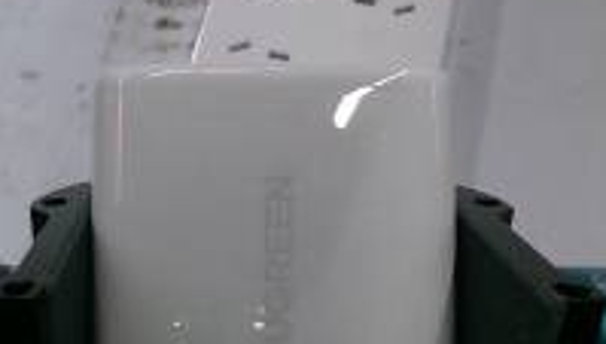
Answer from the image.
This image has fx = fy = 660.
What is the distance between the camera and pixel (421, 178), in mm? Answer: About 94mm.
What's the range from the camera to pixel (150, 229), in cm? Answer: About 9cm.
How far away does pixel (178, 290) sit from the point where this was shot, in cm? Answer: About 9cm.
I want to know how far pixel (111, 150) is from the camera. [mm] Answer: About 90mm.
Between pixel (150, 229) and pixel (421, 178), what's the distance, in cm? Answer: About 4cm.
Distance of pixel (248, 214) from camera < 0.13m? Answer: Yes.
